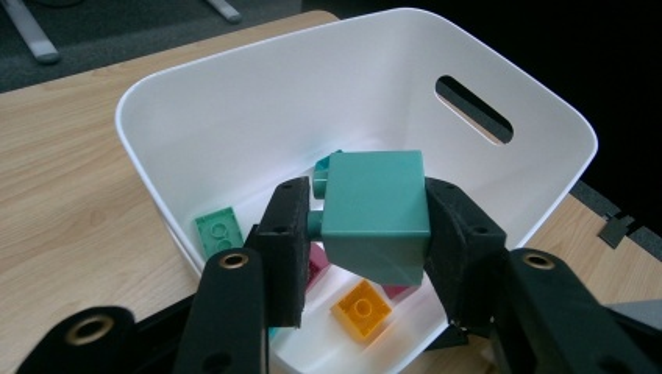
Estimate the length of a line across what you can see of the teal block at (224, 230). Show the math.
Real size ≈ 2.9 cm
Edges: (201, 238), (238, 226)
Size in pixels = √((238 − 201)² + (238 − 226)²) = 39 px
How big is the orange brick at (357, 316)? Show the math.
Real size ≈ 3.5 cm
Edges: (345, 328), (380, 297)
Size in pixels = √((380 − 345)² + (328 − 297)²) = 47 px
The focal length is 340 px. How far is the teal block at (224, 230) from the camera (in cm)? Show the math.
Depth = focal length × real size / size in pixels = 340 × 2.9 / 39 = 25.3 cm
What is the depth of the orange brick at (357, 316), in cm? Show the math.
Depth = focal length × real size / size in pixels = 340 × 3.5 / 47 = 25.3 cm
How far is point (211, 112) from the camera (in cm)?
21.6
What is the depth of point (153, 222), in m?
0.282
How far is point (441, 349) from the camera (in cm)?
27.0
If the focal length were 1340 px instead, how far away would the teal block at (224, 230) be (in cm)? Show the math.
Depth = focal length × real size / size in pixels = 1340 × 2.9 / 39 = 99.6 cm
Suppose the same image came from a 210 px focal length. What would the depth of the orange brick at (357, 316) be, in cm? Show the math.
Depth = focal length × real size / size in pixels = 210 × 3.5 / 47 = 15.6 cm
